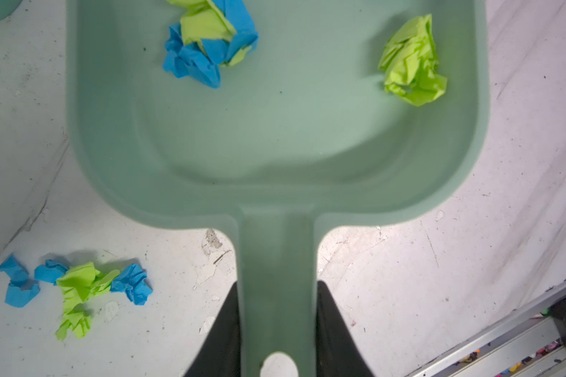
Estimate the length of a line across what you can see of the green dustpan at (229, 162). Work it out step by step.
Actual span ≈ 12.7 cm
Edge pixels: (78, 162), (475, 162)
Span in pixels = 475 − 78 = 397 px
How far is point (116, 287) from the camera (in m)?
0.186
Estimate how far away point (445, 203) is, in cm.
22.1
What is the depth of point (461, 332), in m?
0.223
